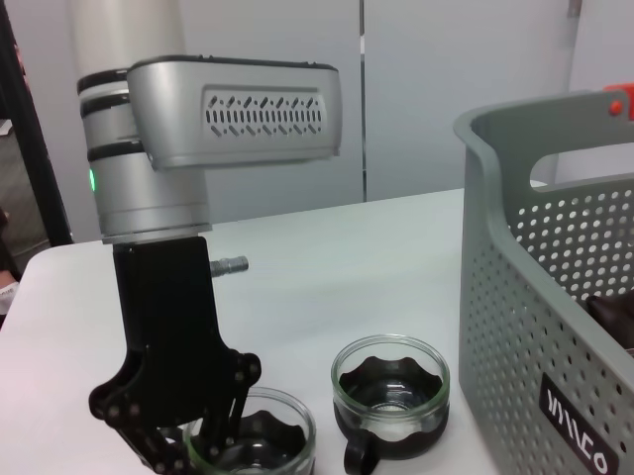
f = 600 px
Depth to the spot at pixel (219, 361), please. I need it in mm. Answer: 299
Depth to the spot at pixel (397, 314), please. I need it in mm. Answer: 502
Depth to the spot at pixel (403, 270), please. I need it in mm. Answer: 559
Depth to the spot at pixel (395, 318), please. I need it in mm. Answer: 499
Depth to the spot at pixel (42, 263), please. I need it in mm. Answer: 611
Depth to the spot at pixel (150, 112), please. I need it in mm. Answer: 260
